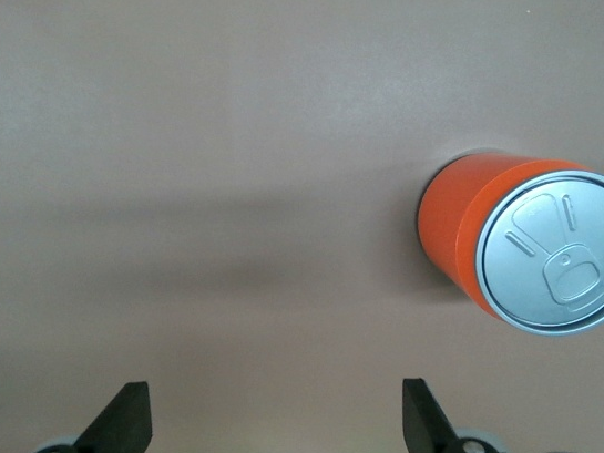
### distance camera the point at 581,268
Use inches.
16.3 in

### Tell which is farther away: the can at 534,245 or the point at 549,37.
The point at 549,37

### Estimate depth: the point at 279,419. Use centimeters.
67.5 cm

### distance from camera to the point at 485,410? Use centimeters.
66.0 cm

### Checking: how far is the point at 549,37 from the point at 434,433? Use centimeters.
60.6 cm

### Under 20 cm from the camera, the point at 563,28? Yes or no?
No

